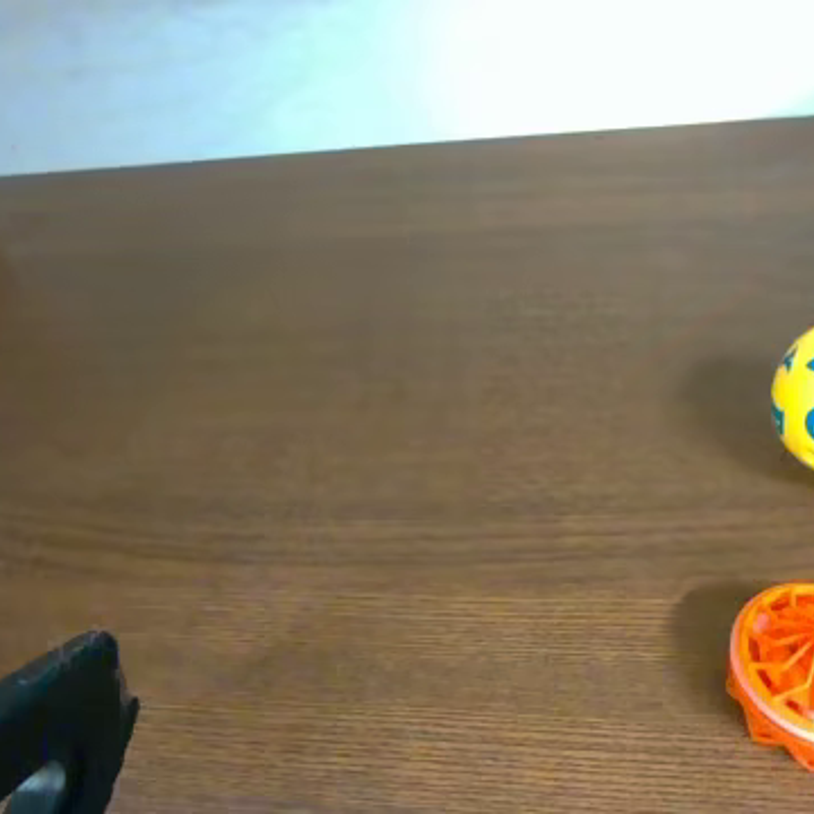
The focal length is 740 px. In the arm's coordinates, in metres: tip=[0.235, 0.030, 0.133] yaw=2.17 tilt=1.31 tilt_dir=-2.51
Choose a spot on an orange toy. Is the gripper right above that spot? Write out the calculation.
Orange toy: pixel (790, 620)
Spot straight below the gripper: below the picture
Offset right in the picture ≈ 0.082 m
Offset up in the picture ≈ 0.077 m
Picture right, in the arm's axes = (cos(yaw), sin(yaw)) = (cos(2.17), sin(2.17)) = (-0.564, 0.826)
Picture up, in the arm's axes = (-sin(yaw), cos(yaw)) = (-0.826, -0.564)
Move = offset right × picture right + offset up × picture up = 0.082 × (-0.564, 0.826) + 0.077 × (-0.826, -0.564) = (-0.110, 0.024) m
Target = tip + move = (0.235, 0.030) + (-0.110, 0.024) = (0.125, 0.054) m
Distance to move = √((-0.110)² + 0.024²) = 0.113 m
Lined up (within 0.02 m)? 0.113 ≥ 0.02, so no
